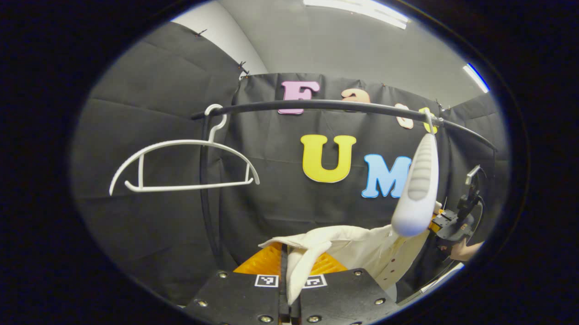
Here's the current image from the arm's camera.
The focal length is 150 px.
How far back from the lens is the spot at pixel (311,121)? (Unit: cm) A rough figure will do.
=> I'd say 94 centimetres.
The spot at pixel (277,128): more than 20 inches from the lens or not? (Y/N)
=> Y
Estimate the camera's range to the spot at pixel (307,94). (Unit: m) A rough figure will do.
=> Roughly 0.99 metres.
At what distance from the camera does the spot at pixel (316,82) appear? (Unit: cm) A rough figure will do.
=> About 99 centimetres.
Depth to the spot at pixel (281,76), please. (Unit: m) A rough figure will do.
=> I'd say 1.03 metres.
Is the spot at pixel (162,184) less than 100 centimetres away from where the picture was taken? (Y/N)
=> Y
